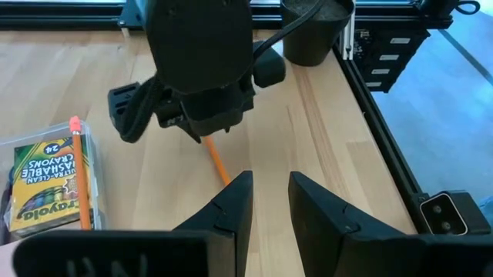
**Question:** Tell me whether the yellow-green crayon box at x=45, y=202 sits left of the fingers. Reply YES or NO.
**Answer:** YES

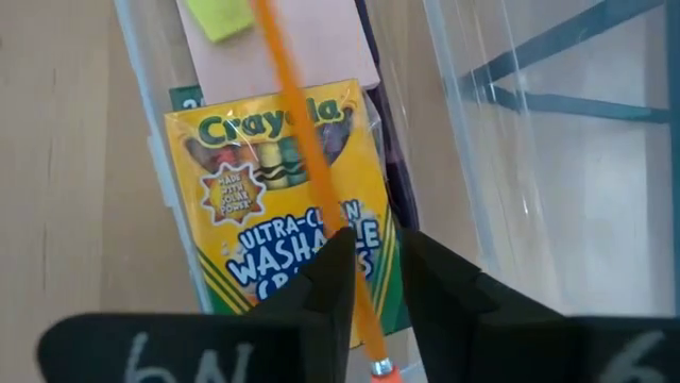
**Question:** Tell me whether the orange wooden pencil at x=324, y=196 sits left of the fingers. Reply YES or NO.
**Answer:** YES

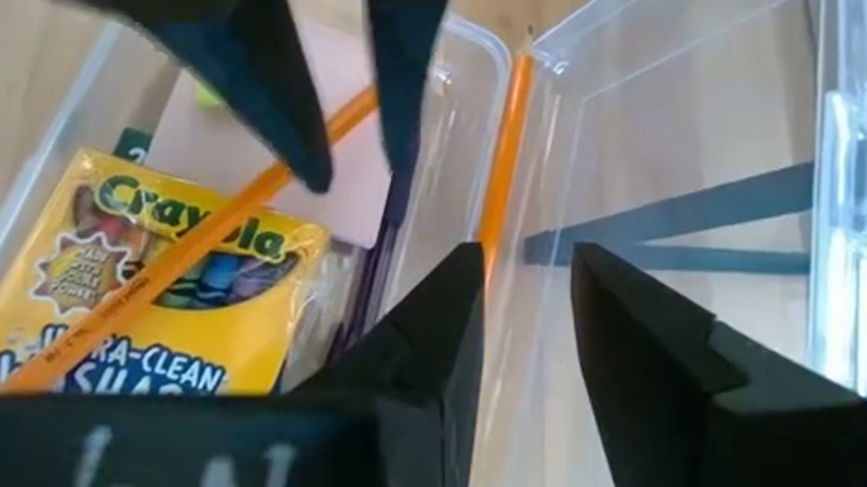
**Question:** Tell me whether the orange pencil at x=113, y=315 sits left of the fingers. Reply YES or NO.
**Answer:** YES

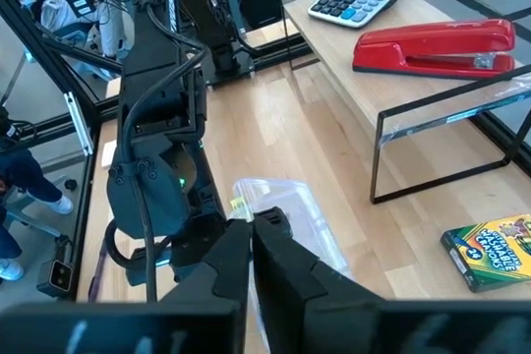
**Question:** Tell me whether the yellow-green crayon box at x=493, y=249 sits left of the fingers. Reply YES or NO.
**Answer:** NO

